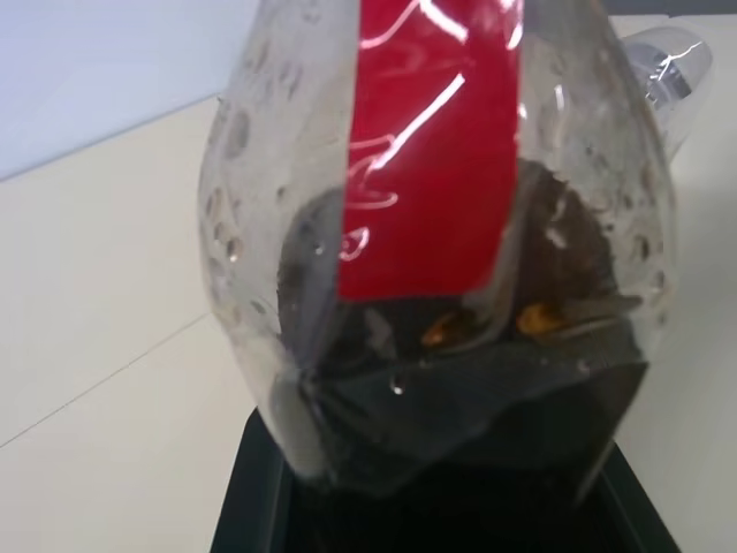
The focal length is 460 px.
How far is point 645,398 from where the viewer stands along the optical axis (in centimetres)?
16.0

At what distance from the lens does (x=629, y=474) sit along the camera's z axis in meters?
0.068

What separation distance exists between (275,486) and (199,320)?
0.637 feet

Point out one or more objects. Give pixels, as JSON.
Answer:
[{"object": "bottle", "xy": [439, 264]}, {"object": "dark drink", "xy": [460, 403]}]

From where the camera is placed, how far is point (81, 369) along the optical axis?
22.6cm

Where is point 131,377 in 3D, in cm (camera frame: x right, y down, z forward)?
(-11.2, 4.7, 21.5)

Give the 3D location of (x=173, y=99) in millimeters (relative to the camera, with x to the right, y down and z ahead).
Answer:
(-235, -217, 544)

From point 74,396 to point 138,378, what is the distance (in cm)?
3.1

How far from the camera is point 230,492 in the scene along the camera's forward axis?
6.3cm

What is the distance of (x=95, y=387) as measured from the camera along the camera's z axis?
8.42 inches

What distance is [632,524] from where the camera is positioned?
2.29 inches

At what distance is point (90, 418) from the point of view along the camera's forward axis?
19.9 cm

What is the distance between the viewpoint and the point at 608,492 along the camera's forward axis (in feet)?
0.204
